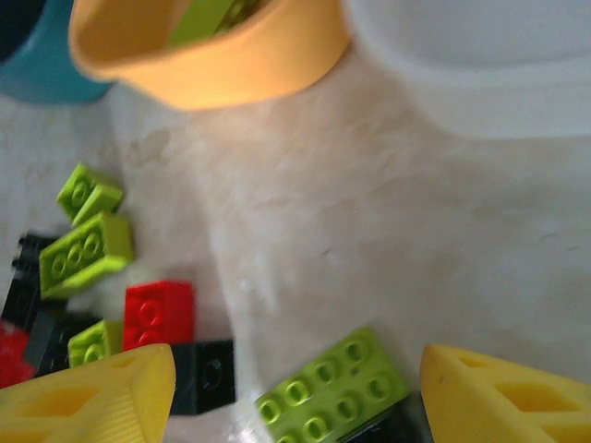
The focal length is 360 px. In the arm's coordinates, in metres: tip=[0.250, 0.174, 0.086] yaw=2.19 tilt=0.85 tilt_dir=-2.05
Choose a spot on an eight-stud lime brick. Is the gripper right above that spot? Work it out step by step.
Eight-stud lime brick: pixel (332, 392)
Where the gripper would land: (369, 350)
Offset right in the image ≈ -0.017 m
Offset up in the image ≈ -0.017 m
Image right, in the arm's axes = (cos(yaw), sin(yaw)) = (cos(2.19), sin(2.19)) = (-0.580, 0.814)
Image up, in the arm's axes = (-sin(yaw), cos(yaw)) = (-0.814, -0.580)
Move = offset right × image right + offset up × image up = -0.017 × (-0.580, 0.814) + (-0.017) × (-0.814, -0.580) = (0.024, -0.004) m
New position = tip + move = (0.250, 0.174) + (0.024, -0.004) = (0.274, 0.170) m
Length of the move = √(0.024² + (-0.004)²) = 0.024 m
Lined up (within 0.02 m)? 0.024 ≥ 0.02, so no
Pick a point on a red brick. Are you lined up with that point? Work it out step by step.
Red brick: pixel (159, 313)
Where the gripper would land: (369, 350)
Offset right in the image ≈ -0.108 m
Offset up in the image ≈ 0.017 m
Image right, in the arm's axes = (cos(yaw), sin(yaw)) = (cos(2.19), sin(2.19)) = (-0.580, 0.814)
Image up, in the arm's axes = (-sin(yaw), cos(yaw)) = (-0.814, -0.580)
Move = offset right × image right + offset up × image up = -0.108 × (-0.580, 0.814) + 0.017 × (-0.814, -0.580) = (0.049, -0.098) m
New position = tip + move = (0.250, 0.174) + (0.049, -0.098) = (0.299, 0.076) m
Length of the move = √(0.049² + (-0.098)²) = 0.110 m
Lined up (within 0.02 m)? 0.110 ≥ 0.02, so no
